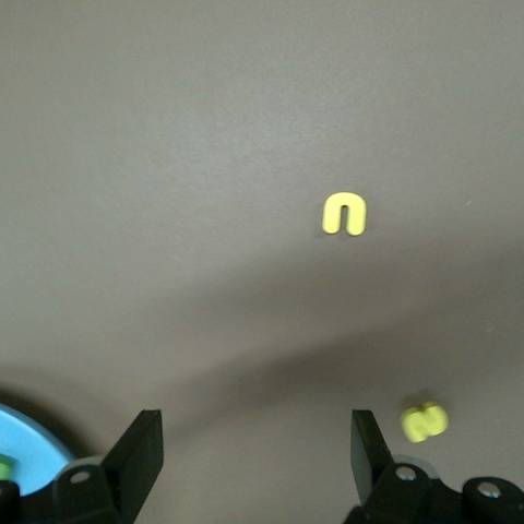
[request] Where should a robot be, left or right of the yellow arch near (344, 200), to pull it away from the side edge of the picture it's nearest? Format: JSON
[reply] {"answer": "left"}
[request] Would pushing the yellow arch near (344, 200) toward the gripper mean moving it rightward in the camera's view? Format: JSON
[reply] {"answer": "no"}
